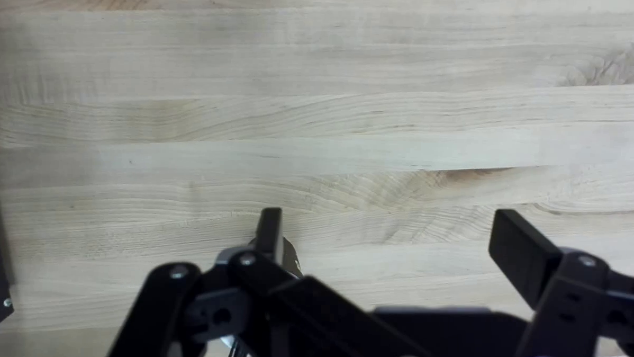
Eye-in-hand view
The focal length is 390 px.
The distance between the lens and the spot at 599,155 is 434 millimeters.
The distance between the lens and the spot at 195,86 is 392 millimeters.
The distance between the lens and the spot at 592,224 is 453 millimeters.
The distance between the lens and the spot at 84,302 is 440 millimeters.
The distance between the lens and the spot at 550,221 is 449 millimeters.
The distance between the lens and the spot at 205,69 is 388 millimeters.
